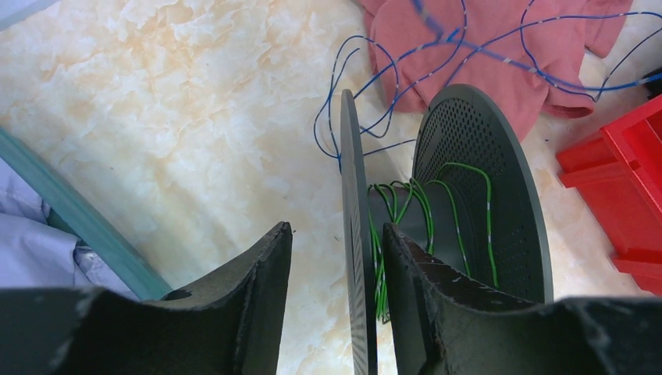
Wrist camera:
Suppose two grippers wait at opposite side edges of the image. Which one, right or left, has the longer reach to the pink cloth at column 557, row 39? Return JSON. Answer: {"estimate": "left"}
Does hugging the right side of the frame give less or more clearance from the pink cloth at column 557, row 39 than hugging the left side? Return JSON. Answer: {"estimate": "less"}
